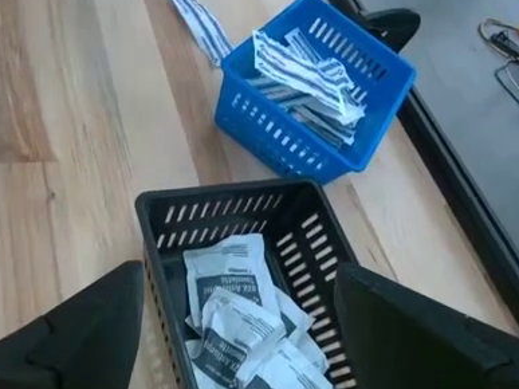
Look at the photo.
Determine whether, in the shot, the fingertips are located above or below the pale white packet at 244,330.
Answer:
Above.
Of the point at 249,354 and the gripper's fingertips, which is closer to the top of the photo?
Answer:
The gripper's fingertips.
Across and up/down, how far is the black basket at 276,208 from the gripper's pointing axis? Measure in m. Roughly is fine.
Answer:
Right by 0.04 m, then down by 0.04 m.
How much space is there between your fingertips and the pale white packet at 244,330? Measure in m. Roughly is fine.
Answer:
About 0.12 m.
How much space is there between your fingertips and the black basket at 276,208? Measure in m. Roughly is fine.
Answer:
About 0.16 m.
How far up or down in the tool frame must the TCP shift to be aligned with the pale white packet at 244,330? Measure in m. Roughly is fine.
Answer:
Down by 0.08 m.
